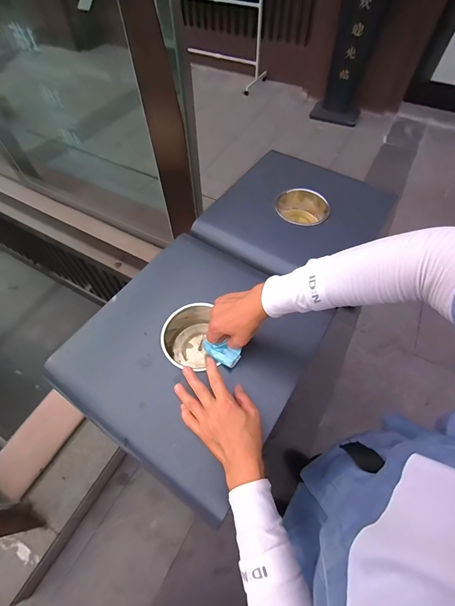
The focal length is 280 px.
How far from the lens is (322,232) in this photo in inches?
25.61

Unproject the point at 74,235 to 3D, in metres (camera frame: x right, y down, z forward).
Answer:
(-0.999, -0.444, 1.828)

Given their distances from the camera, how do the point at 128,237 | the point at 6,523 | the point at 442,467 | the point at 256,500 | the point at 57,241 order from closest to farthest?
the point at 442,467 → the point at 256,500 → the point at 6,523 → the point at 128,237 → the point at 57,241

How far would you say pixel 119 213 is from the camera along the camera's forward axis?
65.04 inches

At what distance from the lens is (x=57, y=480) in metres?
1.005

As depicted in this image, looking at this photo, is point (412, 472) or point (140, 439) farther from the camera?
point (140, 439)

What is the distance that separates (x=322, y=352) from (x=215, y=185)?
1444 millimetres

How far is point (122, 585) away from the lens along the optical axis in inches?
37.67

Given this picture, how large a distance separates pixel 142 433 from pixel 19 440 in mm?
1001

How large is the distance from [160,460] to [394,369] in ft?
4.189

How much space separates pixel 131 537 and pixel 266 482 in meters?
1.051

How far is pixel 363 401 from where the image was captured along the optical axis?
1090mm

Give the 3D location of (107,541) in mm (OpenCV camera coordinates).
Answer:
(-431, 859, 1005)

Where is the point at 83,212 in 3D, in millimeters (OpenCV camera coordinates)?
(-886, -557, 1720)

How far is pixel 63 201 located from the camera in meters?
1.752

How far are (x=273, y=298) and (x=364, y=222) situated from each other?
391 millimetres

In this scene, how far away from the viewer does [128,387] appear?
1.416 ft

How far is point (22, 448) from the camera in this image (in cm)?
106.2

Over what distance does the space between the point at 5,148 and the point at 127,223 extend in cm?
85.4

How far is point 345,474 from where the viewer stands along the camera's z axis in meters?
0.377

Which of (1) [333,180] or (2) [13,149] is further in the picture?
(2) [13,149]

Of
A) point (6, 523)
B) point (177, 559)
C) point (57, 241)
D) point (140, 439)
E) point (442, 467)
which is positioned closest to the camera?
point (442, 467)

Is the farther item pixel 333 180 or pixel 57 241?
pixel 57 241
